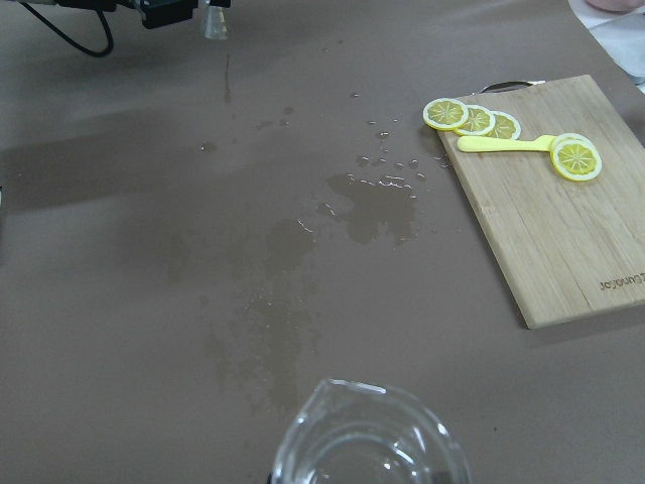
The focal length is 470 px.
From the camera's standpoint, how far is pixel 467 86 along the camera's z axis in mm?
678

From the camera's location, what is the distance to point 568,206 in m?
0.545

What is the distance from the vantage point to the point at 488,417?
44.3 cm

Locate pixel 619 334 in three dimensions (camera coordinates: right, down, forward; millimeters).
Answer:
(306, 97, 482)

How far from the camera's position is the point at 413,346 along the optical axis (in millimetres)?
481

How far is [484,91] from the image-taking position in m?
0.668

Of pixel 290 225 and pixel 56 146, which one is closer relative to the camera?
pixel 290 225

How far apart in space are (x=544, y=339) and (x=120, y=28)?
0.775 m

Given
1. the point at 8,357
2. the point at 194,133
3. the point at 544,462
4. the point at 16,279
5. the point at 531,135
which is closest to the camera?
the point at 544,462

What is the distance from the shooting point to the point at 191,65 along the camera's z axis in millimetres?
715

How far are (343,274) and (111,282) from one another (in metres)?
0.261

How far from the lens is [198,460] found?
1.409ft

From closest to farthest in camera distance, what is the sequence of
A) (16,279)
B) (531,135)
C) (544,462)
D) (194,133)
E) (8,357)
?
(544,462) < (8,357) < (16,279) < (531,135) < (194,133)

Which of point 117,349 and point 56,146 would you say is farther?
point 56,146

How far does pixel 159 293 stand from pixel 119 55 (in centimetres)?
43.1

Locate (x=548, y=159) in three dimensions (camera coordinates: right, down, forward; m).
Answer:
(0.280, -0.100, 0.580)

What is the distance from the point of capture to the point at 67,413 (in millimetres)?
452

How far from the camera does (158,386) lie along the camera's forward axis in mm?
465

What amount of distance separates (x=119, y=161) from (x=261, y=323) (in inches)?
12.01

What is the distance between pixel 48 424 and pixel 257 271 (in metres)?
0.250

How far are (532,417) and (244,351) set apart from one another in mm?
288

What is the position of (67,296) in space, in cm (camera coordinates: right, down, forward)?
(-28.5, 6.3, 51.8)

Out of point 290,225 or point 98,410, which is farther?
point 290,225
